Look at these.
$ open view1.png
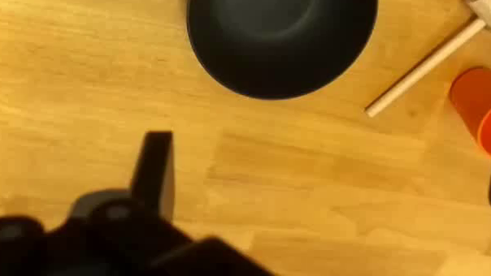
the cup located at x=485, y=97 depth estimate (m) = 0.63
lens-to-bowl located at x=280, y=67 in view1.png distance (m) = 0.60
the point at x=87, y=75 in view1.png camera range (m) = 0.59
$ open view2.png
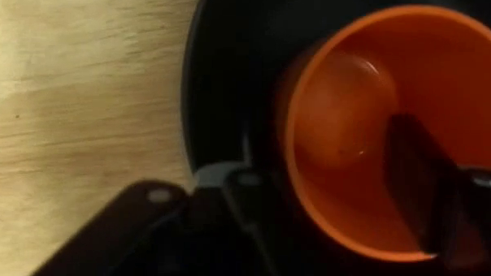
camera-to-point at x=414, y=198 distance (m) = 0.15
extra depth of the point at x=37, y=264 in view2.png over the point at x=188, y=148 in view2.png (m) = 0.07
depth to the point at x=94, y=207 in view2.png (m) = 0.26
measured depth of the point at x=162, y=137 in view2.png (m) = 0.26
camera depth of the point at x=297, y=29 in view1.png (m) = 0.59
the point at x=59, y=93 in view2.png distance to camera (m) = 0.25
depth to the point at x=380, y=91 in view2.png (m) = 0.24
